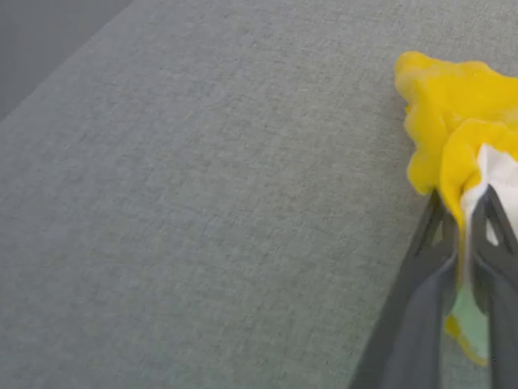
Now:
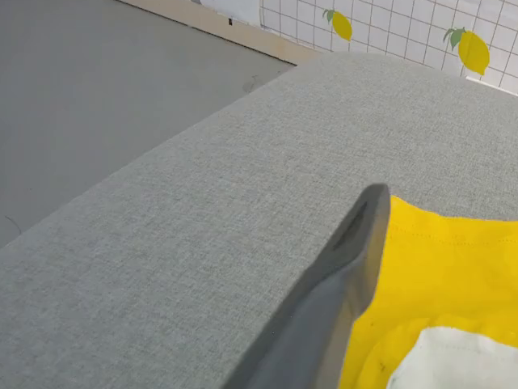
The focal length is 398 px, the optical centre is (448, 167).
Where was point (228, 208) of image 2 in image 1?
[170, 109]
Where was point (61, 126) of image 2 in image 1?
[44, 17]
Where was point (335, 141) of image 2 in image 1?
[301, 3]
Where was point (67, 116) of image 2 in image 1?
[46, 4]
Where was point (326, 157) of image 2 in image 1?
[291, 26]
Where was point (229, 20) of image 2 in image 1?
out of view
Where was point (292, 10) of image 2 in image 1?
out of view
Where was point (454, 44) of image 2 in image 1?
out of view
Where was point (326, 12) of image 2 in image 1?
out of view
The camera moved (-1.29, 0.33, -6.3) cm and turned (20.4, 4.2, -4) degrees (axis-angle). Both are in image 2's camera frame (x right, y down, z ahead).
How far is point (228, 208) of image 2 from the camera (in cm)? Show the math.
Match in image 1: (170, 109)
Lens distortion: small
Without the rotation = (170, 109) rotated by (-20.4, -4.2, 4) degrees = (123, 231)
Disparity in x = 123 - 228 = -105 px
Pixels from centre = 123 - 448 = -325 px
Depth = (focal length · move right - pixels from centre · move ahead) / disparity = (398 · (-1.29) - (-325) · (-6.3)) / (-105) = (-513.42 - 2047.5) / (-105) = -2560.92 / (-105) = 24.4 cm
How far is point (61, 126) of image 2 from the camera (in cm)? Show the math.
Match in image 1: (44, 17)
Lens distortion: too large to triangulate
Depth by eye ≈ 77.4 cm
